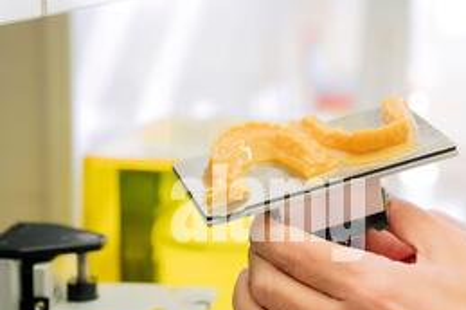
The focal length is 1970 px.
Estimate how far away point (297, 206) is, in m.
0.905
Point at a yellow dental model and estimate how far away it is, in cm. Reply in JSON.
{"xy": [297, 150], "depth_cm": 91.1}
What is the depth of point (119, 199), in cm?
130.1
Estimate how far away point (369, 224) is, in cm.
93.3
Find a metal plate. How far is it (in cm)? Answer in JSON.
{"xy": [294, 186], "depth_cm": 88.8}
